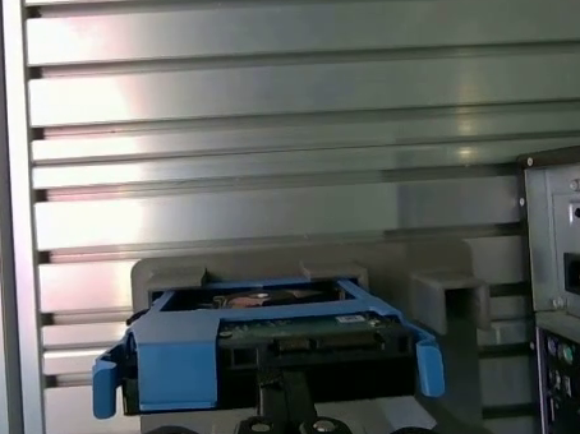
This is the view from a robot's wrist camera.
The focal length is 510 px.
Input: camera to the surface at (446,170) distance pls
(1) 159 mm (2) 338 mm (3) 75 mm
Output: 2
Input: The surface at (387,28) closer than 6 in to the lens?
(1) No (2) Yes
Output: 1
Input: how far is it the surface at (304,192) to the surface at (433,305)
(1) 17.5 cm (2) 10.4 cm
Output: 2
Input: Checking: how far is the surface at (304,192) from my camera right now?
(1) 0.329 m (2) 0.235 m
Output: 1
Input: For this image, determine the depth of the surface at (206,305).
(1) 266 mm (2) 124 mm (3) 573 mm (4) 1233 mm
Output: 1
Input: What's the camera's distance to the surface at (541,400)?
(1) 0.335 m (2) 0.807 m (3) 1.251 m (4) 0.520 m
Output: 1
